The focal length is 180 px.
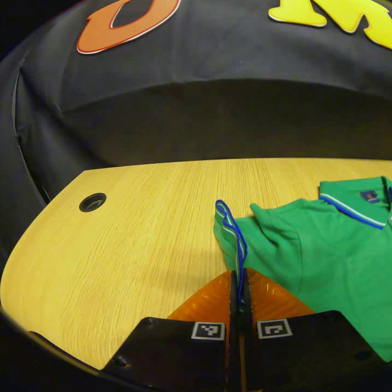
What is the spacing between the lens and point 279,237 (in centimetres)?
17.6

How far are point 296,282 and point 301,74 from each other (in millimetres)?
337

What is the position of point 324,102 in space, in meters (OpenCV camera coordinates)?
(0.206, -0.190, 0.197)

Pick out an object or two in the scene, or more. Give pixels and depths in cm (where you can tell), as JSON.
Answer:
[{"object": "wooden table", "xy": [122, 245]}, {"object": "sleeve", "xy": [230, 229]}, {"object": "green polo shirt", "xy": [366, 256], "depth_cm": 11.8}]

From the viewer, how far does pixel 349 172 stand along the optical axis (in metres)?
0.251

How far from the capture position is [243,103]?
0.234m

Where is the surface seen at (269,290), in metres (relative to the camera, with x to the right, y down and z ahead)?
(0.046, 0.073, 0.093)

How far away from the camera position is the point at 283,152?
11.18 inches

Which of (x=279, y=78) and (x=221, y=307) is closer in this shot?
(x=221, y=307)

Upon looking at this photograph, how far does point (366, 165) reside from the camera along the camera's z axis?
254 mm

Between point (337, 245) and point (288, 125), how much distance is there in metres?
0.230

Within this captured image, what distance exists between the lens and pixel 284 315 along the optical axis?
65mm

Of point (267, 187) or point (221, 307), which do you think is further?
point (267, 187)

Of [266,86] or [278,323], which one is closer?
[278,323]

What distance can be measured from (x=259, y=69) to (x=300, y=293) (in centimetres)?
34.2

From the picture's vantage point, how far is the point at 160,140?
30.4cm

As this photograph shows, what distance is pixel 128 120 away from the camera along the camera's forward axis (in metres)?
0.284

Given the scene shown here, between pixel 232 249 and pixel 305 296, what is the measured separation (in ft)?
0.321
